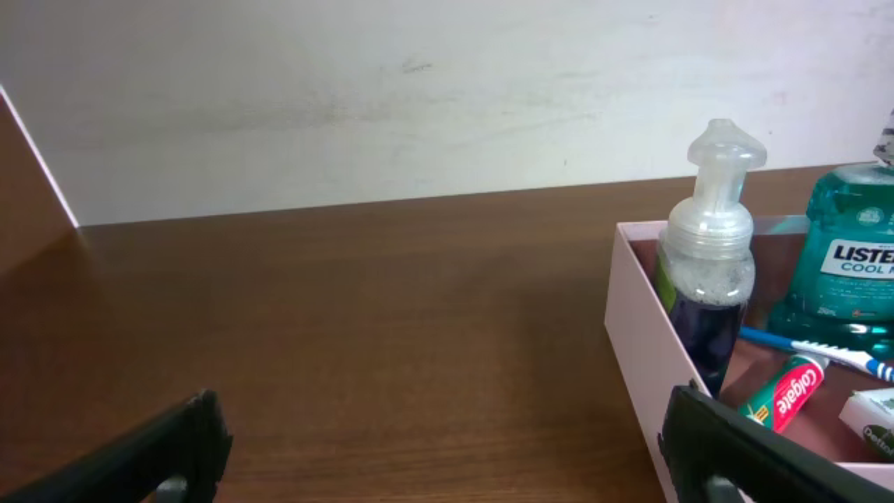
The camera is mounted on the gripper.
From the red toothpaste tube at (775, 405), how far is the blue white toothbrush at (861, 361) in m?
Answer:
Straight-line distance, the red toothpaste tube at (775, 405) to the blue white toothbrush at (861, 361): 0.086 metres.
